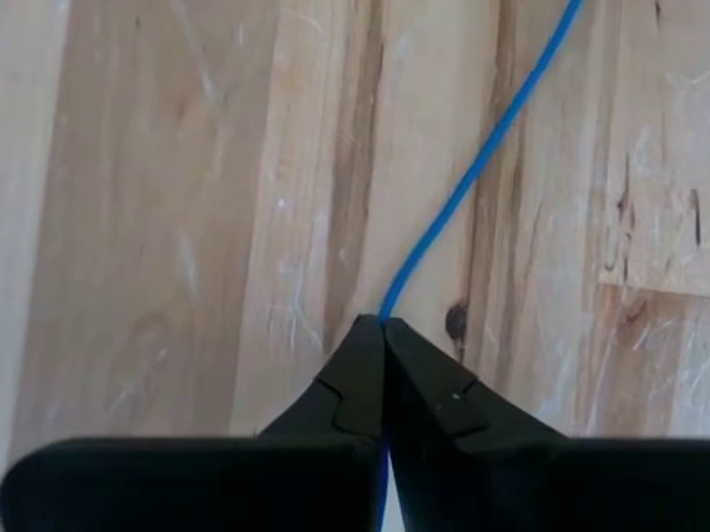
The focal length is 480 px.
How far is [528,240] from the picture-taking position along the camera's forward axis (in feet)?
0.380

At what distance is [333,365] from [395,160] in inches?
2.10

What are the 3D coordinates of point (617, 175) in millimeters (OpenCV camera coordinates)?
(66, -23, 121)

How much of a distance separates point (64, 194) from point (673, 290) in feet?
0.479

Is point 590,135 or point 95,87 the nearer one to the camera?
point 95,87

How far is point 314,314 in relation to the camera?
10.6 centimetres

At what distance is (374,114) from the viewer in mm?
109

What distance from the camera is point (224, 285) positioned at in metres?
0.102

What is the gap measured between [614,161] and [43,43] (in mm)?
134

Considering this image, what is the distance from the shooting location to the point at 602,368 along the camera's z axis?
0.389ft

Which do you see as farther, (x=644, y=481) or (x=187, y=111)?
(x=187, y=111)

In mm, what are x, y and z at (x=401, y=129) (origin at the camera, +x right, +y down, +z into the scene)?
(11, -32, 110)

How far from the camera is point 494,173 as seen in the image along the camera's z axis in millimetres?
114

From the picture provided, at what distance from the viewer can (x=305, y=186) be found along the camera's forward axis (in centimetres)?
10.6

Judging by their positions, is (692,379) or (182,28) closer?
(182,28)

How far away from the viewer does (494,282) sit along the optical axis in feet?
0.373

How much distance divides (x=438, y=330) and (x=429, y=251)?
18 mm
